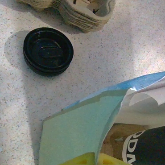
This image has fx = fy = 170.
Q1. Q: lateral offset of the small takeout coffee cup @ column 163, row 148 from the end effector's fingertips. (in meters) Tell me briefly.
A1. 0.074 m right or so.

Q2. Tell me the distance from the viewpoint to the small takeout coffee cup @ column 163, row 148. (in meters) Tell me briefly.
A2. That's 0.184 m.

